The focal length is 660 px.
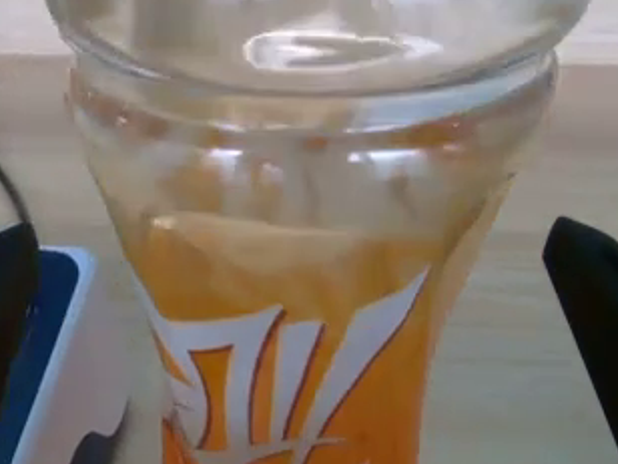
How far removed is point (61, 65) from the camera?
47.5 cm

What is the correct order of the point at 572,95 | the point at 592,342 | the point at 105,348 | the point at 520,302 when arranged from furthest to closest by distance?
the point at 572,95 > the point at 520,302 > the point at 105,348 > the point at 592,342

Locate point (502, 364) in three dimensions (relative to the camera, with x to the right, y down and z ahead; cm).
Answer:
(7.1, 5.0, 25.2)

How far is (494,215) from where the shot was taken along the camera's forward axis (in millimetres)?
332

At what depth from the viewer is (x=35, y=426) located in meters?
0.14

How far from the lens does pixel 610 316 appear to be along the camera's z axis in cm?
10.5

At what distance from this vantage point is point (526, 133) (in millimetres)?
401

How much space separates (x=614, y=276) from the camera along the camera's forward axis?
0.11m

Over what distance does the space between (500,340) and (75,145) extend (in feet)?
0.85

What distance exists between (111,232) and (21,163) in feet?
0.30

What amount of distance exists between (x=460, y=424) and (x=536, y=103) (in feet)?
0.88

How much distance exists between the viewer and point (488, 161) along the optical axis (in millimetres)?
367

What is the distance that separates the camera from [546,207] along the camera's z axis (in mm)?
341

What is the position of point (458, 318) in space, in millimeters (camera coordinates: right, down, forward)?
(59, 36, 273)

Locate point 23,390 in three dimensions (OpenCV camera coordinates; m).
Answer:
(-0.068, 0.038, 0.148)

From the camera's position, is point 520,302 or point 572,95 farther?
point 572,95

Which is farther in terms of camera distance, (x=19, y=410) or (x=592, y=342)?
(x=19, y=410)

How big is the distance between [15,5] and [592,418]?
0.46 m

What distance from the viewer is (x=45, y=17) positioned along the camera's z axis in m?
0.48

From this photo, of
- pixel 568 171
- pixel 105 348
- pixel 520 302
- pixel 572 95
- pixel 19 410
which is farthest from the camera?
pixel 572 95

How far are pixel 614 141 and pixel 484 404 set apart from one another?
227 millimetres

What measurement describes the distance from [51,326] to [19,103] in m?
0.31
